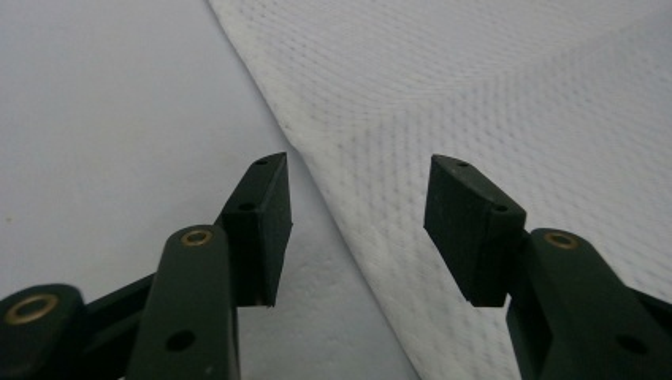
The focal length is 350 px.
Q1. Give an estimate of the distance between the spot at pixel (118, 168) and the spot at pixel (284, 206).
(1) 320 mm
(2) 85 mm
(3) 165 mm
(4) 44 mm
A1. 2

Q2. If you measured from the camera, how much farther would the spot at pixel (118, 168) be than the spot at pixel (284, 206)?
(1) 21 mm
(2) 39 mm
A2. 2

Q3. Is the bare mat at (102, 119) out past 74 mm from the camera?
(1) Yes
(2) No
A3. 1

